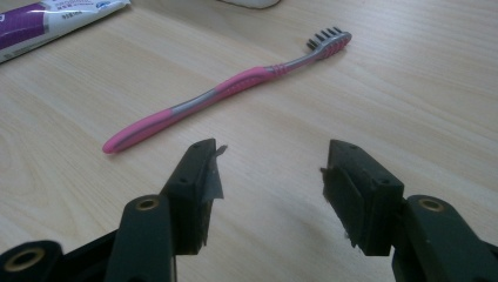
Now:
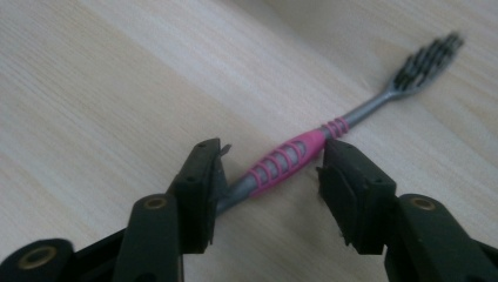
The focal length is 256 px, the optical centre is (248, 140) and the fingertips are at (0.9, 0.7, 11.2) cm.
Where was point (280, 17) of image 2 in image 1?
[236, 31]
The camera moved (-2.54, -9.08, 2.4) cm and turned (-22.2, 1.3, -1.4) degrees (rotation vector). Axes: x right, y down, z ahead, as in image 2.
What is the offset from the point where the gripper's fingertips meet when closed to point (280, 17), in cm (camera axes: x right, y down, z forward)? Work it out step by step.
In image 1: (236, 31)
Lens distortion: small
With the camera's turn undone = (236, 31) rotated by (22.2, -1.3, 1.4) degrees = (230, -119)
Shift in y = -119 - 17 = -136 px
Pixels from centre = -119 - 140 = -259 px
Depth = (focal length * move down - pixels from centre * move ahead) / shift = (256 * (-9.08) - (-259) * 2.4) / (-136) = (-2324.48 - (-621.6)) / (-136) = -1702.88 / (-136) = 12.5 cm
Right of the camera = (x - centre x) * depth / focal length = (280 - 248) * 12.5 / 256 = 1.6 cm
Down from the camera = (y - centre y) * depth / focal length = (17 - 140) * 12.5 / 256 = -6.0 cm
From the fingertips = (right, down, depth) - fingertips = (1.6, -6.0, 12.5) - (0.9, 0.7, 11.2) = (0.7, -6.7, 1.3) cm
Would closing now pinch that exact spot? no
